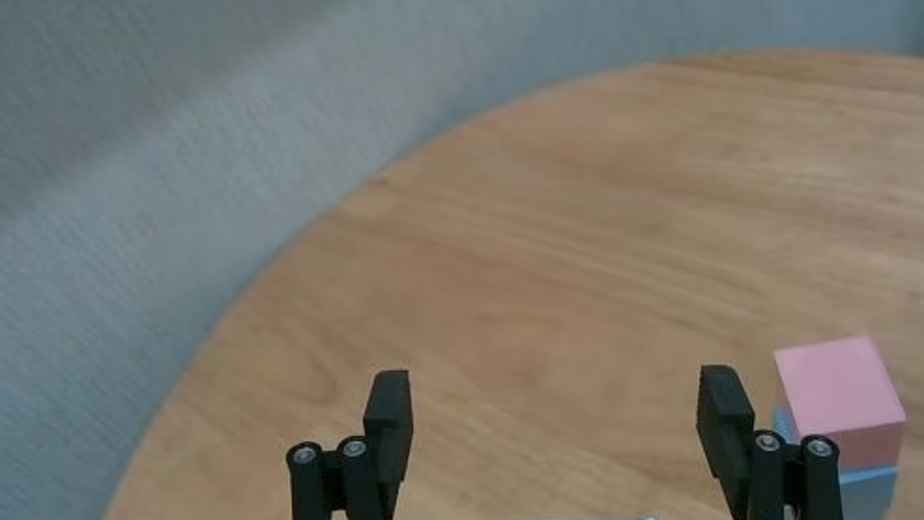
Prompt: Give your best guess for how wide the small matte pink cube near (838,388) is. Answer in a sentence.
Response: A gripper closing on the small matte pink cube near (838,388) needs an opening of about 32 mm.

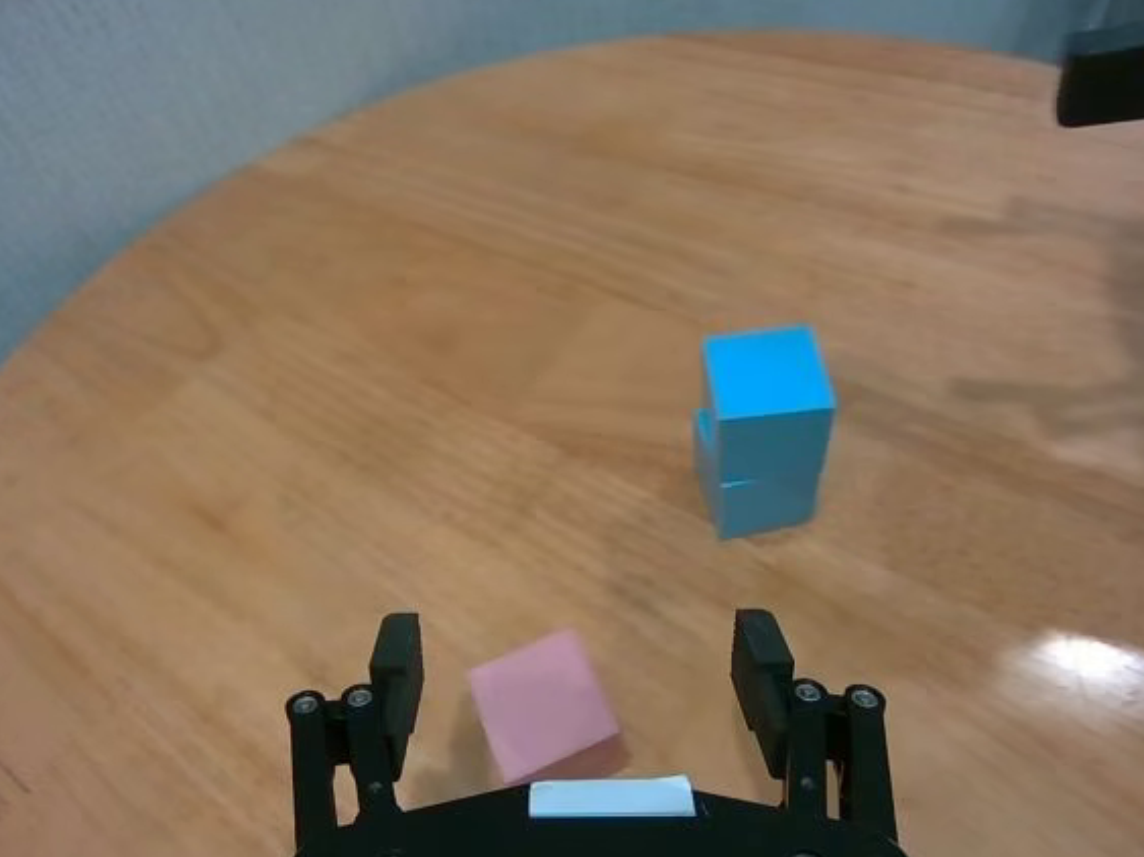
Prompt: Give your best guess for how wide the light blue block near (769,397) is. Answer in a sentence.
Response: A gripper closing on the light blue block near (769,397) needs an opening of about 31 mm.

